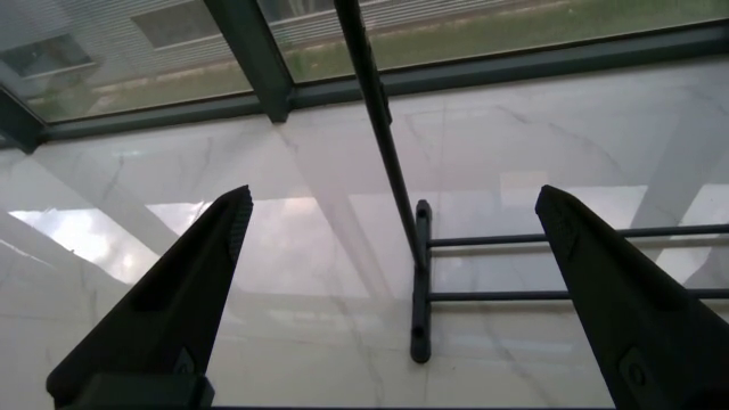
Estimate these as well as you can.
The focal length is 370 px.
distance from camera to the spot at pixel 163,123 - 1.347 m.
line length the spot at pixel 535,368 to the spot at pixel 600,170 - 0.467 m.
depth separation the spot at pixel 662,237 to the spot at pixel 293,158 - 0.383 m.
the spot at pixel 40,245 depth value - 1.104 m.
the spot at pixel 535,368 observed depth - 0.602 m.
